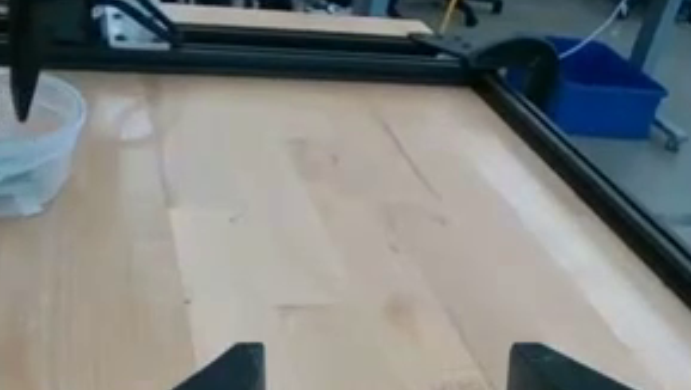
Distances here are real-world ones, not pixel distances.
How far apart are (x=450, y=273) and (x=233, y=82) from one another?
0.27 m

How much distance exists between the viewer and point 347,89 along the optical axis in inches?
26.25

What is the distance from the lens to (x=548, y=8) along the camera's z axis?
3858 millimetres

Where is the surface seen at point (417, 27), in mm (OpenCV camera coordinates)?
(73, -173, 818)

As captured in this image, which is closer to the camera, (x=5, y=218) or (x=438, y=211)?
(x=5, y=218)

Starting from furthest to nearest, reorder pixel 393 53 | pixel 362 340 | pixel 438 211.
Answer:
pixel 393 53
pixel 438 211
pixel 362 340

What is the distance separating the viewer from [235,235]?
44.9cm

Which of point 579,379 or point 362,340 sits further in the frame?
point 362,340

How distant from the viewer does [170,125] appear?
55.2 cm

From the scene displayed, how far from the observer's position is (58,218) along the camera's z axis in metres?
0.43

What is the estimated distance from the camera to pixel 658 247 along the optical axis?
50.1 cm

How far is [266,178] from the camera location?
513 millimetres

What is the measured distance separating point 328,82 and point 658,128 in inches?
97.29

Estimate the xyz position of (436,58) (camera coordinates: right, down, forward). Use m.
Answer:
(0.081, -0.123, 0.717)

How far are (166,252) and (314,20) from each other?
16.36 inches

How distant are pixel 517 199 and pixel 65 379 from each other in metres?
0.34

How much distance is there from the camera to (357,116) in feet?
2.04

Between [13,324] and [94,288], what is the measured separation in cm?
4.6

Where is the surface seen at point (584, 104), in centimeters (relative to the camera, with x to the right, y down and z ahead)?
(80.2, -30.3, 266.3)

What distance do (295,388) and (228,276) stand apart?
87mm

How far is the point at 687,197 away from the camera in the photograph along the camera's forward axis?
8.218 ft

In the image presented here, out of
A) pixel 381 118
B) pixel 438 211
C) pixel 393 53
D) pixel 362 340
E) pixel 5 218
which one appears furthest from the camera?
pixel 393 53
